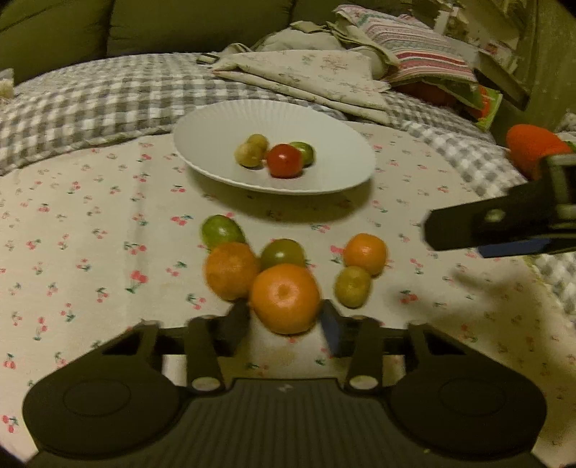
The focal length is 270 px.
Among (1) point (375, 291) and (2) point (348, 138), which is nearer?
(1) point (375, 291)

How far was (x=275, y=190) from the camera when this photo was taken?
7.53 inches

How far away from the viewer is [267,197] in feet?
0.821

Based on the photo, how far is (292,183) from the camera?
250 mm

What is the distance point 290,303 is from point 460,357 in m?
0.091

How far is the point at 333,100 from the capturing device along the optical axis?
0.392 metres

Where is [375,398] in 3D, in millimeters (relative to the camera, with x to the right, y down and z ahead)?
(22, 38, 55)

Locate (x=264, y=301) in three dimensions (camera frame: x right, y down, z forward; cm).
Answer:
(-1.0, 3.2, 14.1)

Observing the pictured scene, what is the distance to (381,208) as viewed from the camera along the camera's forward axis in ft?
0.886

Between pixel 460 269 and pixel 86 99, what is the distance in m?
0.498

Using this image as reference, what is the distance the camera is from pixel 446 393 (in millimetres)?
50

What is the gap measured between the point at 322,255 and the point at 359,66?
46.6cm

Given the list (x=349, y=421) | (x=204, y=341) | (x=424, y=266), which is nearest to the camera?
(x=349, y=421)

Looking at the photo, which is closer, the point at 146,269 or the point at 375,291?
the point at 146,269

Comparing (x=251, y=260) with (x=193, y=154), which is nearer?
(x=251, y=260)

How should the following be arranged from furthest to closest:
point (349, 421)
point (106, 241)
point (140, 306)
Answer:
point (106, 241), point (140, 306), point (349, 421)

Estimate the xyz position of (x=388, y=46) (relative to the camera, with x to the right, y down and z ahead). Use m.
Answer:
(0.249, -0.464, 0.477)

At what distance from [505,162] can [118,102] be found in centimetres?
60.9

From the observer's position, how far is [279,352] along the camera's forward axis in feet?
0.497

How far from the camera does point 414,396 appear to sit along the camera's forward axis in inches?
2.02

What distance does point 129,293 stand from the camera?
0.516 ft

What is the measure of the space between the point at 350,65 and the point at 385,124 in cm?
18.0

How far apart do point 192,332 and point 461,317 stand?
20.9cm
